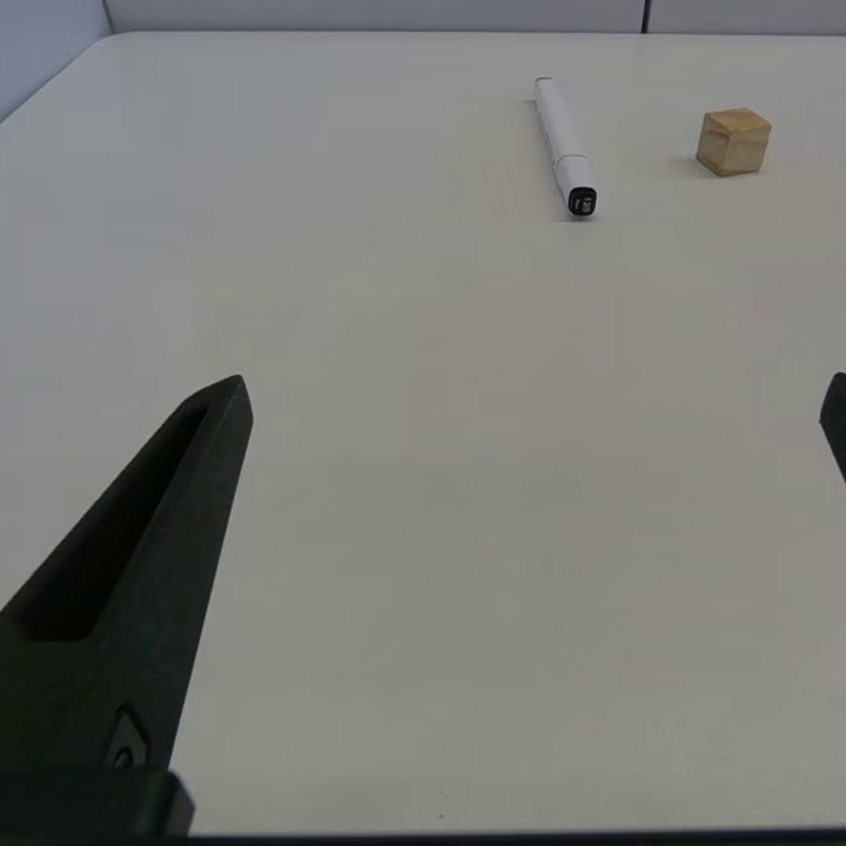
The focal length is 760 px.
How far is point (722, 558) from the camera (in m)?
0.215
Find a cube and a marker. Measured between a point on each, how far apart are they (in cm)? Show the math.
Cube: at (737, 131), depth ~ 38.0 cm
Marker: at (564, 142), depth ~ 39.2 cm
Difference across the image ~ 8.6 cm
Depth difference = 39.2 - 38.0 = 1.2 cm
Straight-line distance = sqrt(difference across the image**2 + depth difference**2) = sqrt(8.6**2 + 1.2**2) = 8.7 cm
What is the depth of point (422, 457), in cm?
24.5
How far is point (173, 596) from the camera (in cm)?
8.8
